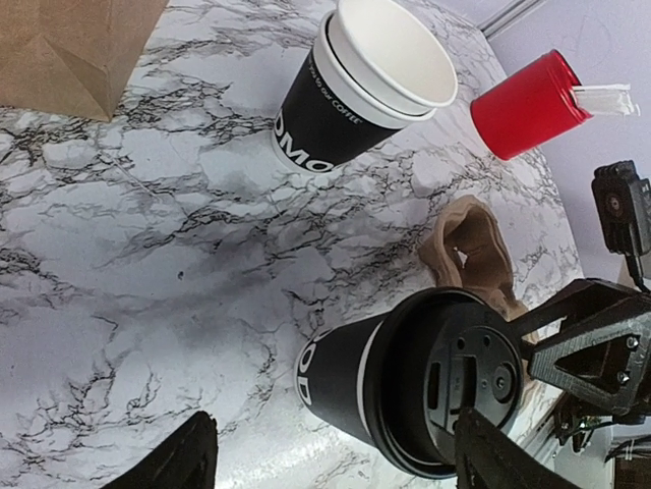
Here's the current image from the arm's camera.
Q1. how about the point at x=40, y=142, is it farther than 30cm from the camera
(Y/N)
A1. N

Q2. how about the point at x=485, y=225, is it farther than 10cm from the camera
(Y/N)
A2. Y

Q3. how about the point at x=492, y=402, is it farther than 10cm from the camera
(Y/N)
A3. Y

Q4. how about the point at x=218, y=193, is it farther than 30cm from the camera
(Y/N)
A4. N

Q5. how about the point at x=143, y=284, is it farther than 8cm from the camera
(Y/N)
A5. Y

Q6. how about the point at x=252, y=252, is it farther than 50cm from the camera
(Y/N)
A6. N

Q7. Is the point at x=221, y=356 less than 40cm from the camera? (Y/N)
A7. Y

